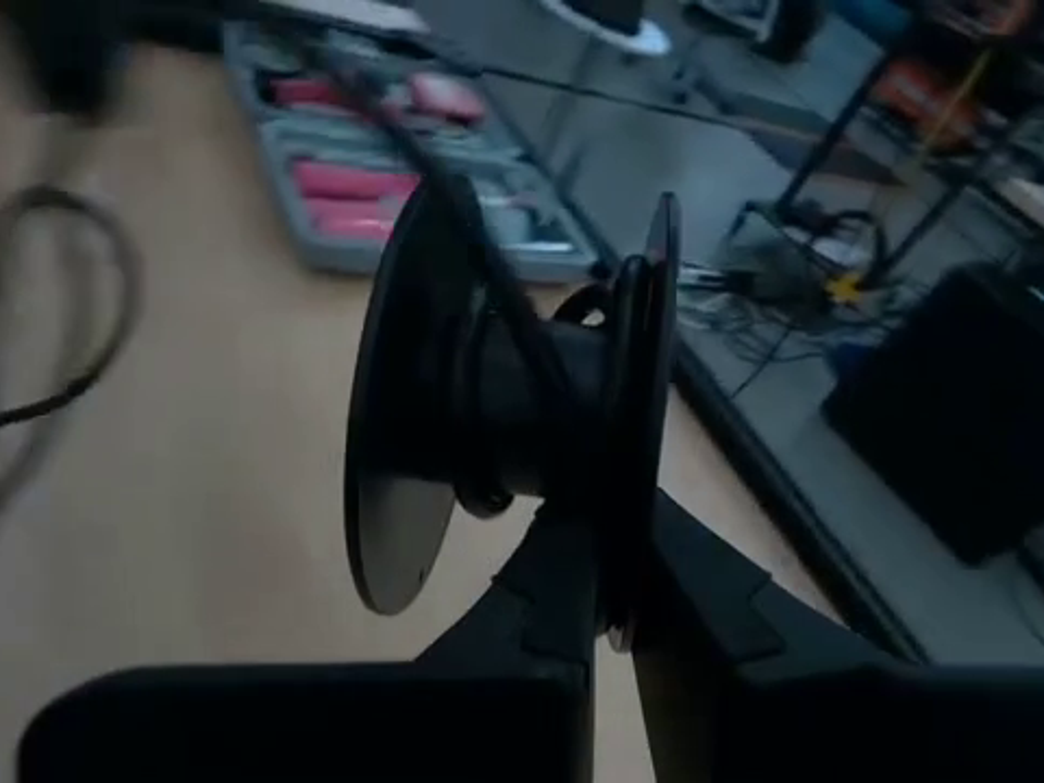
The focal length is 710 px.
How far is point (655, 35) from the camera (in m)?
1.71
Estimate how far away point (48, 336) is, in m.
0.29
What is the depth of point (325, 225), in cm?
38.3
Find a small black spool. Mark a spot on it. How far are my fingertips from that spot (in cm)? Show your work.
Where the fingertips would meet: pixel (611, 516), depth ≈ 10.9 cm
Small black spool: pixel (457, 438), depth ≈ 11.0 cm
Forward = object depth − fingertip depth = 11.0 − 10.9 = 0.1 cm
Right of the fingertips ≈ -2.4 cm
Down from the fingertips ≈ -1.2 cm
Total distance = √(forward² + right² + down²) = √(0.1² + (-2.4)² + (-1.2)²) = 2.7 cm
